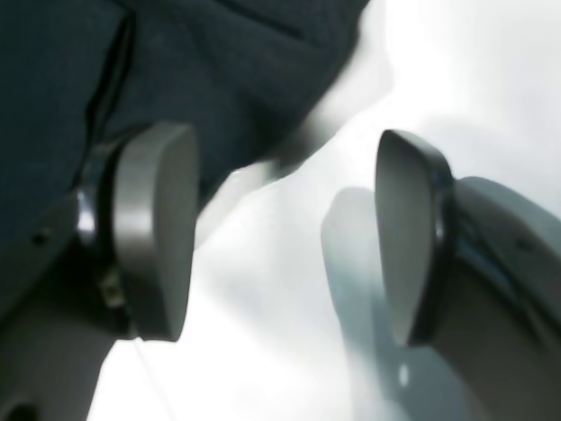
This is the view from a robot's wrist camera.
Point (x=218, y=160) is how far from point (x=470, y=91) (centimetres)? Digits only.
9.3
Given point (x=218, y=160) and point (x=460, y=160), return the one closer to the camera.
point (x=460, y=160)
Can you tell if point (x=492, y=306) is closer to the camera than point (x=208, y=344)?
yes
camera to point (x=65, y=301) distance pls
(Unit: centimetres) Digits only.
7.9
